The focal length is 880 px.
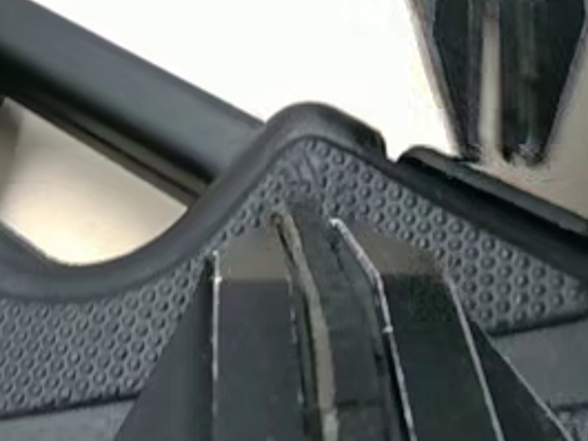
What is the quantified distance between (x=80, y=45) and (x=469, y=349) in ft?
0.367

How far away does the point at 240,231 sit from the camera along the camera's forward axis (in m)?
0.103

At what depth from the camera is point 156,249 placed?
0.382 ft

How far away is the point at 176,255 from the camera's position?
0.107m

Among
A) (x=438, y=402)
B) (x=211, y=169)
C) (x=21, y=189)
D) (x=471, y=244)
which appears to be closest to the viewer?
(x=438, y=402)

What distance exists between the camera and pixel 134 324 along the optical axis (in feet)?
0.346

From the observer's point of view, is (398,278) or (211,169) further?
(211,169)

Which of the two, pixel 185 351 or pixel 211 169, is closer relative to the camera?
pixel 185 351

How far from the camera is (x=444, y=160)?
0.115 m

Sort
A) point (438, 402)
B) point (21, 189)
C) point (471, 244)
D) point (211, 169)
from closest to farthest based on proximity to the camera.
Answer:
point (438, 402) < point (471, 244) < point (211, 169) < point (21, 189)

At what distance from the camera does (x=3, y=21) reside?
167 millimetres

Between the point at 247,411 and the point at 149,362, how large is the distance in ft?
0.141

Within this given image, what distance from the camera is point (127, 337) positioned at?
0.105 meters

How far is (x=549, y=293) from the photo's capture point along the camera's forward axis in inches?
3.99

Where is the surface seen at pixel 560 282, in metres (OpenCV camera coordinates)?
(0.031, 0.007, 0.102)

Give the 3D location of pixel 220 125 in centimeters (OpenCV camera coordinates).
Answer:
(-1.2, -1.5, 14.2)

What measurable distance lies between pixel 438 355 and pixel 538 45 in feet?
0.180

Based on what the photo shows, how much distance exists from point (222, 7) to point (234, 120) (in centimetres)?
8.7

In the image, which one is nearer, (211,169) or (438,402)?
(438,402)

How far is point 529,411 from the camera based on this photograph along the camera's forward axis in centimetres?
6.5

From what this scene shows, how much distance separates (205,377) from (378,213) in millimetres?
51

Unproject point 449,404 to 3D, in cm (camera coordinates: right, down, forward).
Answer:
(1.1, 1.3, 6.3)
